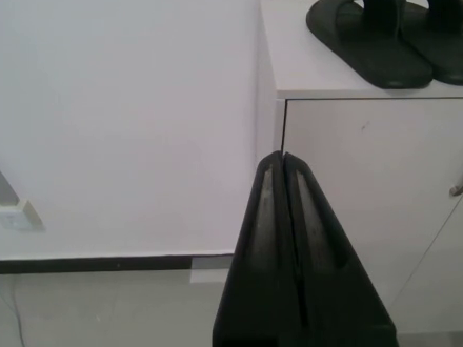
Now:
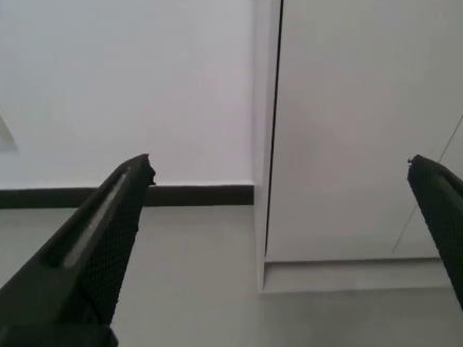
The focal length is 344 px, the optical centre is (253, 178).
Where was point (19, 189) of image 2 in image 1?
[44, 259]
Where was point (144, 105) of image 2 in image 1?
[158, 199]
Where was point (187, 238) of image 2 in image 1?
[194, 300]
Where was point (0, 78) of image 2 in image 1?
[33, 182]
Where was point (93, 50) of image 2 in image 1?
[115, 162]
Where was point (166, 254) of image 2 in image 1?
[176, 317]
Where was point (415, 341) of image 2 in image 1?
out of view
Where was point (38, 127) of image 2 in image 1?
[64, 215]
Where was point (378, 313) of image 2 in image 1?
out of view
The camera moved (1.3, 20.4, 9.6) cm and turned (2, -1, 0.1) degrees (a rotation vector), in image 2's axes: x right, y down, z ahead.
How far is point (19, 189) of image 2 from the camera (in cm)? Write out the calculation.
Match in image 1: (44, 259)
Lens distortion: small
With the camera's turn undone = (44, 259) rotated by (-2, 1, -0.1) degrees = (50, 271)
Disparity in y = 271 - 189 = 82 px
Pixels from centre = 271 - 178 = 93 px
Depth = (focal length × move down - pixels from centre × move ahead) / disparity = (344 × 20.4 - 93 × 9.6) / 82 = (7017.6 - 892.8) / 82 = 6124.8 / 82 = 74.7 cm
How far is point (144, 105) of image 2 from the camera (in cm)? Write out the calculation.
Match in image 1: (158, 199)
Lens distortion: small
With the camera's turn undone = (158, 199) rotated by (-2, 1, -0.1) degrees = (164, 211)
Disparity in y = 211 - 105 = 106 px
Pixels from centre = 211 - 178 = 33 px
Depth = (focal length × move down - pixels from centre × move ahead) / disparity = (344 × 20.4 - 33 × 9.6) / 106 = (7017.6 - 316.8) / 106 = 6700.8 / 106 = 63.2 cm
